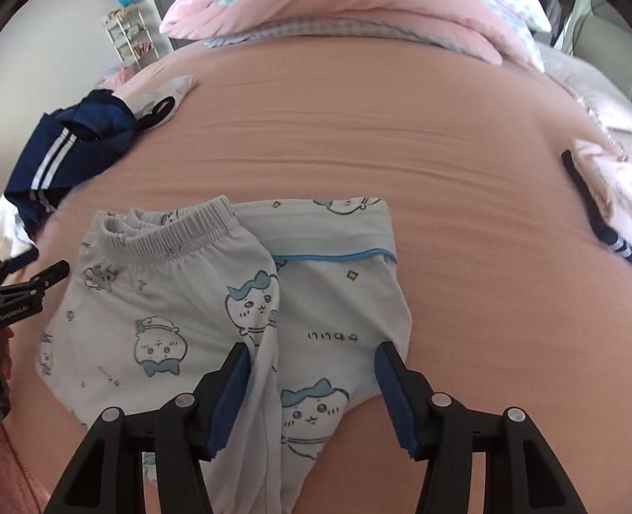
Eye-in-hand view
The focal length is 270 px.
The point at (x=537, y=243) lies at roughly 5.3 inches from the camera.
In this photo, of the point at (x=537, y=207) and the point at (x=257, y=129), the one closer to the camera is the point at (x=537, y=207).
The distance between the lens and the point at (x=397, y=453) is 3.6 inches.
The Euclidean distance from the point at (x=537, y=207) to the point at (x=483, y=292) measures 4.0 inches.
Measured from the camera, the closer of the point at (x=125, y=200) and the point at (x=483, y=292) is the point at (x=483, y=292).
